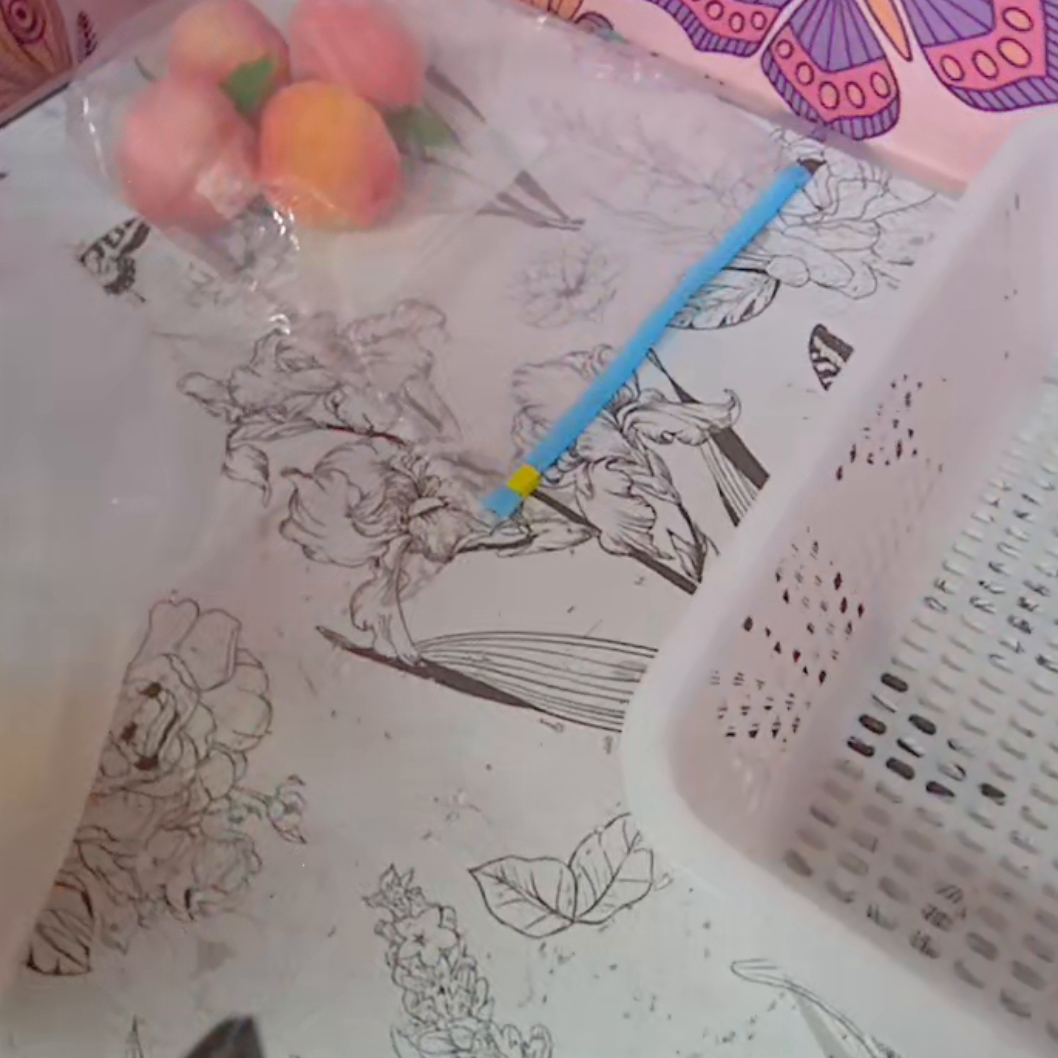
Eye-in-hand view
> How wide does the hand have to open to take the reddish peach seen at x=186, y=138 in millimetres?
64mm.
